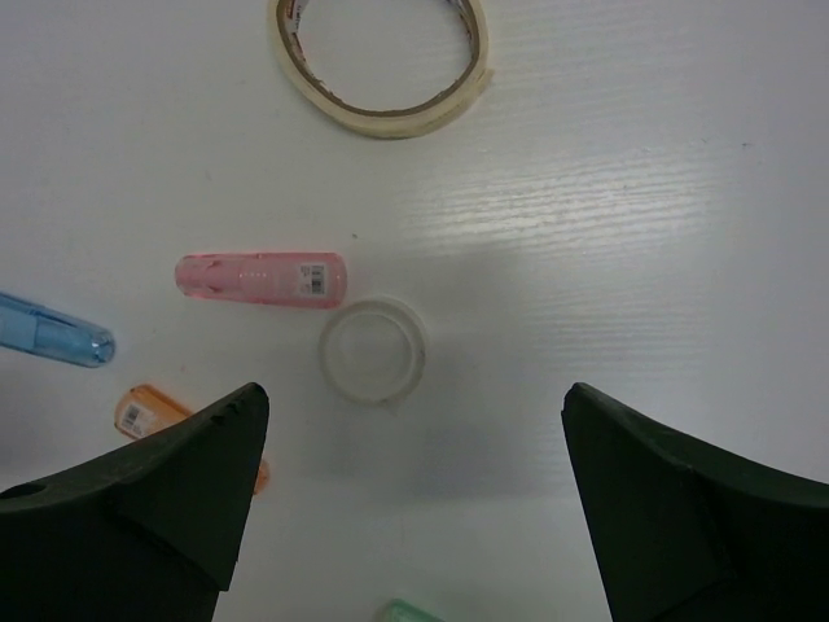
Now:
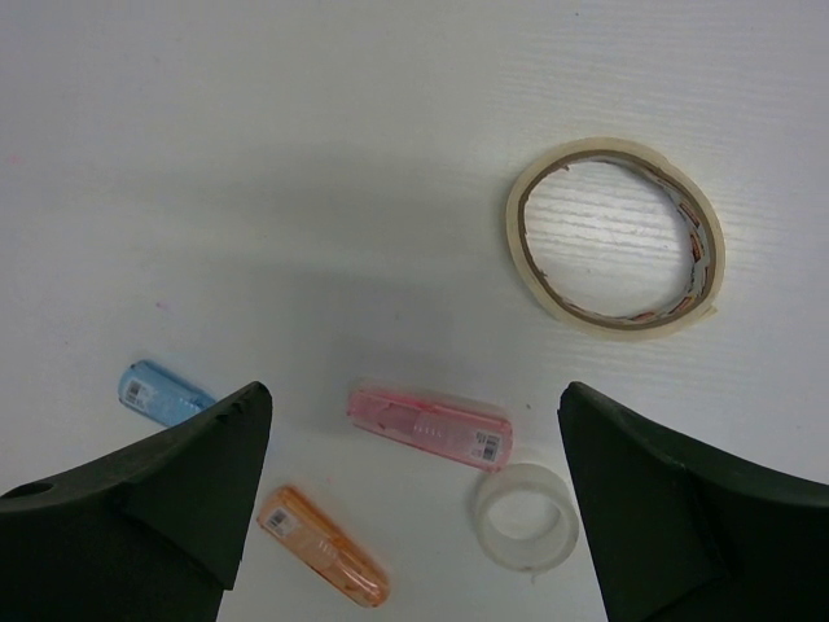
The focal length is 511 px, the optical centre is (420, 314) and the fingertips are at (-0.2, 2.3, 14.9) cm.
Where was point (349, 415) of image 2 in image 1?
[178, 286]
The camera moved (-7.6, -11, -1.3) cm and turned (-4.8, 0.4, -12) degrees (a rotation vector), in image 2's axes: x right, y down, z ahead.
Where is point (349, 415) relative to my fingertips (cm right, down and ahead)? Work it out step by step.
Same point in image 1: (178, 286)
Lens distortion: small
Corrected for the turn = (178, 286) rotated by (4.8, -0.4, 12) degrees = (186, 192)
Parallax in y = 192 - 415 = -223 px
Pixels from centre = 192 - 314 = -122 px
Depth = (focal length * move down - pixels from centre * move ahead) / parallax = (511 * (-11) - (-122) * (-1.3)) / (-223) = (-5621 - 158.6) / (-223) = -5779.6 / (-223) = 25.9 cm
Right of the camera = (x - centre x) * depth / focal length = (349 - 420) * 25.9 / 511 = -3.6 cm
Down from the camera = (y - centre y) * depth / focal length = (415 - 314) * 25.9 / 511 = 5.1 cm
Offset = (right, down, depth) - fingertips = (-3.6, 5.1, 25.9) - (-0.2, 2.3, 14.9) = (-3.4, 2.8, 11.0) cm
Is that point where the fingertips would close? no
